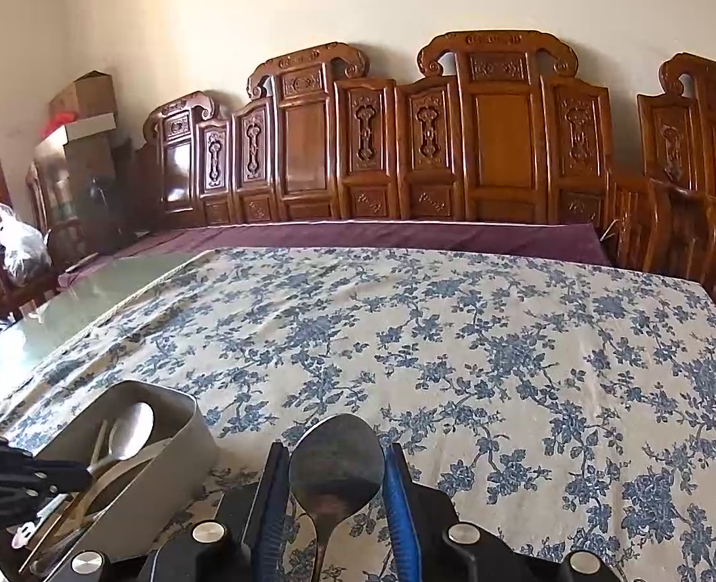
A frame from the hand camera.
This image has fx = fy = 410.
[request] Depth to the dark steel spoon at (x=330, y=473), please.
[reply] approx. 10.8 cm
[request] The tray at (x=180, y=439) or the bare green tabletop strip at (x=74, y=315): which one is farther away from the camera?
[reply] the bare green tabletop strip
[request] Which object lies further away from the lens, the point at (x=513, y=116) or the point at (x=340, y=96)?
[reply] the point at (x=340, y=96)
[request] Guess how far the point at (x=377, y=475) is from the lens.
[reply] approx. 11.0 cm
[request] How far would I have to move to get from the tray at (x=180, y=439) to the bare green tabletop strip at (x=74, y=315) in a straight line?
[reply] approx. 60.9 cm
